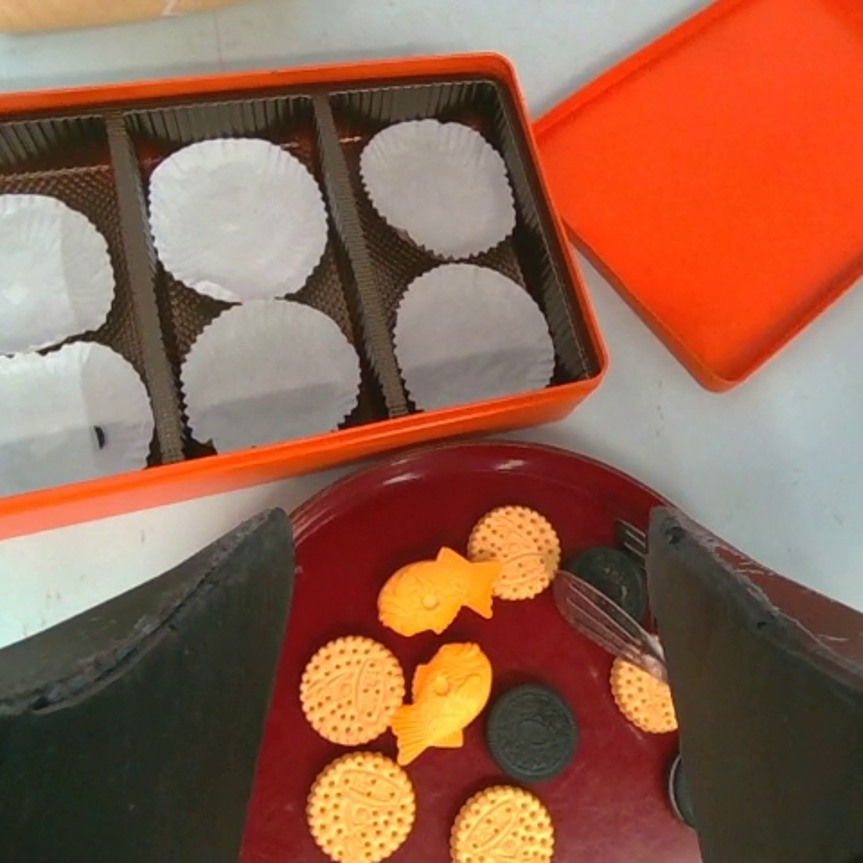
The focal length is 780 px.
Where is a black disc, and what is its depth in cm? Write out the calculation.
Pixel: (533, 732)
Edges: (532, 684), (532, 782)
Size in pixels = 782 - 684 = 98 px
Physical size ≈ 4.5 cm
Depth = focal length · physical size / size in pixels = 780 · 4.5 / 98 = 35.8 cm
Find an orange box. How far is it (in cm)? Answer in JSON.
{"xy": [232, 470], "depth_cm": 34.5}
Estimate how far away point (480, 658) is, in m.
0.37
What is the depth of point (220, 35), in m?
0.46
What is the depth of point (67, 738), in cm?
6.7
